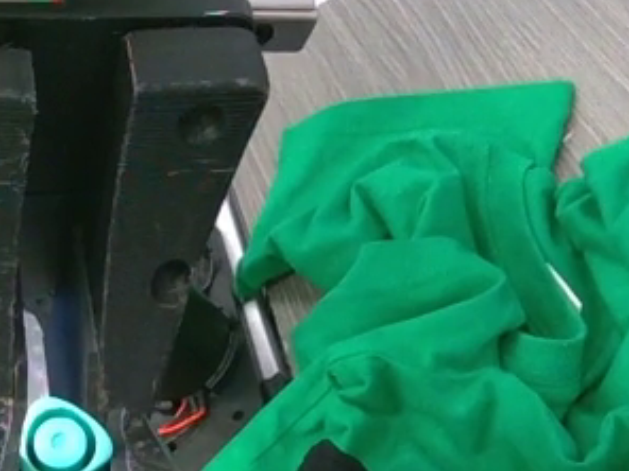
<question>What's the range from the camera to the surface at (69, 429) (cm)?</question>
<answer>Approximately 11.9 cm.</answer>
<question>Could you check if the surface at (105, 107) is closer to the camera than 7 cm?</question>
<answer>no</answer>
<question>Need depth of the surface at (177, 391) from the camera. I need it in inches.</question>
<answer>Its depth is about 18.6 in.</answer>
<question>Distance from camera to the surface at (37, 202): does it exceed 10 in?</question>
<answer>no</answer>
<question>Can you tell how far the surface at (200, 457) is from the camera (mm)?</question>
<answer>Estimated at 459 mm.</answer>
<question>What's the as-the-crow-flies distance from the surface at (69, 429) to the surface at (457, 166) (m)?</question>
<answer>I get 0.381 m.</answer>
